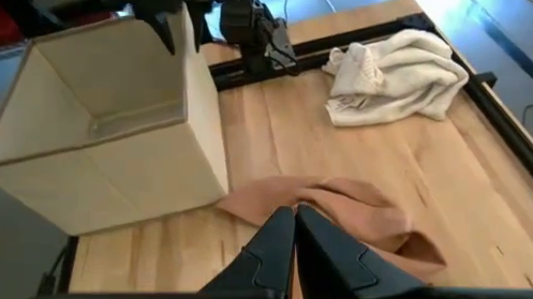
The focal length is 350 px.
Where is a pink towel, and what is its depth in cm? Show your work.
Location: (350, 209)
Edges: (249, 184), (435, 244)
Size in pixels = √((435 − 249)² + (244 − 184)²) = 195 px
Physical size ≈ 28.4 cm
Depth = focal length × physical size ÷ size in pixels = 350 × 28.4 ÷ 195 = 51.0 cm
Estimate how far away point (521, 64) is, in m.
1.82
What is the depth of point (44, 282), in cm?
50.8
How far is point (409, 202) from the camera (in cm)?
52.4
